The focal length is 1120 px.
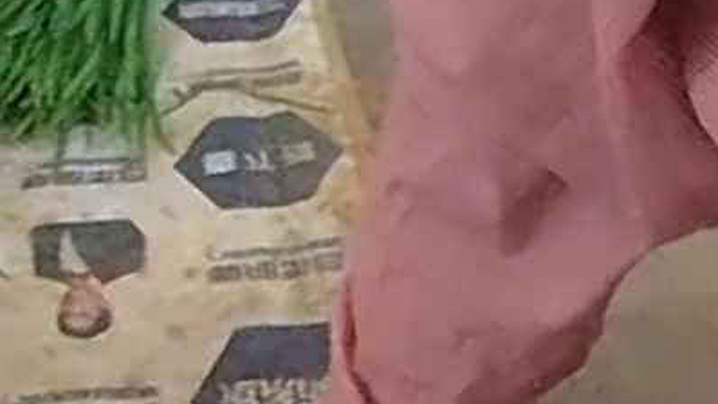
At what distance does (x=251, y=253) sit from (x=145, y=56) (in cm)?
25.8

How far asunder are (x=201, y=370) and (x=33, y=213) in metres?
0.206

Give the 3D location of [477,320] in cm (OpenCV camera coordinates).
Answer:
(4.3, 4.4, 42.0)

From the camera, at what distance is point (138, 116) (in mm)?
951

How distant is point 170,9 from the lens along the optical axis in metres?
1.085

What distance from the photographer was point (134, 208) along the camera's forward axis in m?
0.868

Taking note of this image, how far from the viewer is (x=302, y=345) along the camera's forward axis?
0.766 meters

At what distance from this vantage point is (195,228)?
846 millimetres

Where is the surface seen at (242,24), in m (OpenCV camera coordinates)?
(-0.116, -0.175, 1.091)

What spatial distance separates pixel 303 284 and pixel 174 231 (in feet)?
0.366

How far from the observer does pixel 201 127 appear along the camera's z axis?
95.9cm

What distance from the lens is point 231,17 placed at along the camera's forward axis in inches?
43.29

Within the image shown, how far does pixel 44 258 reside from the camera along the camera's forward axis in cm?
80.6

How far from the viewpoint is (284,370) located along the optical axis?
0.751 m

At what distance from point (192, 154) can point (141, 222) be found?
9.8 cm

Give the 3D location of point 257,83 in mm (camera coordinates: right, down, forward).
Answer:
(-94, -108, 1014)
